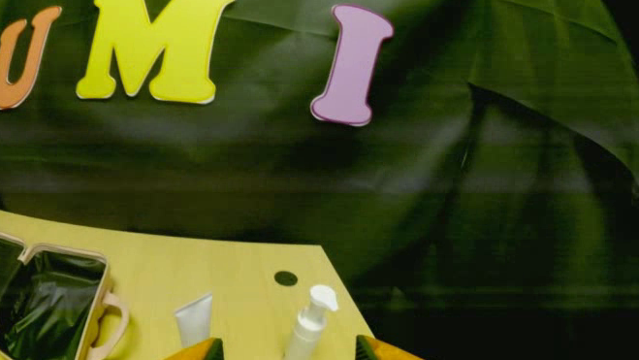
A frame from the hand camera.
In this image, the depth of the spot at (112, 226) is roughly 712 millimetres.
The spot at (276, 267) has a depth from the camera of 741 millimetres.
From the camera's viewpoint, the closer of the spot at (511, 161) and the spot at (70, 121) is the spot at (70, 121).
The spot at (268, 138) sits 753 millimetres from the camera.
The estimated depth of the spot at (423, 49) from the camera is 815 millimetres.
The camera depth at the spot at (468, 106) is 923 millimetres.
